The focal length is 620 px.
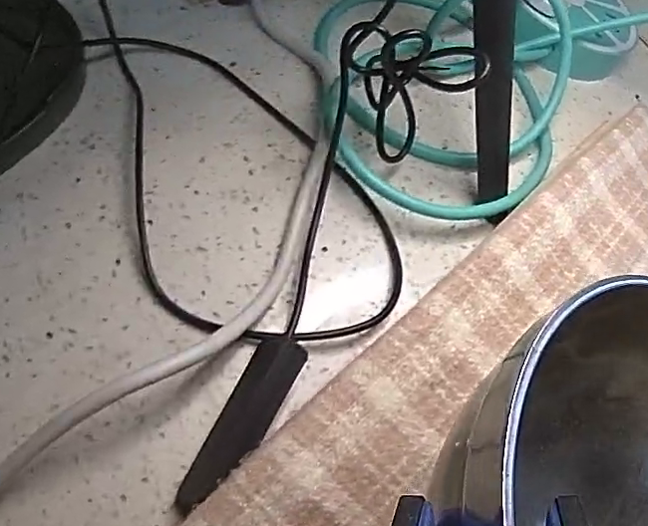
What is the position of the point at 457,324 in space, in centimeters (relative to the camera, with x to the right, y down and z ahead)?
(5.0, 2.3, 22.5)

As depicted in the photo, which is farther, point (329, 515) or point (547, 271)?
point (547, 271)

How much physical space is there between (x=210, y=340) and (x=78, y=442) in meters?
0.07

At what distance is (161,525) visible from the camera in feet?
0.66

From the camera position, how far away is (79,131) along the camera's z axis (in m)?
0.27

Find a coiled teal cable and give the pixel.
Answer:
(444, 111)

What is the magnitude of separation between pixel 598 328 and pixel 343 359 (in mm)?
112

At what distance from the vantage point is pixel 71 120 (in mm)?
270

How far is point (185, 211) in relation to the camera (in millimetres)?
262

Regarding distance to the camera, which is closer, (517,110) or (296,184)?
(296,184)

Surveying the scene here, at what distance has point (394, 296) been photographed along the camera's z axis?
10.17 inches

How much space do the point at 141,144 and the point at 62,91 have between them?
0.176ft

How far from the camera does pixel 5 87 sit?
256 millimetres

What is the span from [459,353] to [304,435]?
68mm

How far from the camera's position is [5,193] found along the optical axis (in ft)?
0.81

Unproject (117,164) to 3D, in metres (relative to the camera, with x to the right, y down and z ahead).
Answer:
(-0.094, -0.045, 0.264)

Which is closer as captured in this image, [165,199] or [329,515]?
[329,515]

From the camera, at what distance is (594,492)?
0.15m
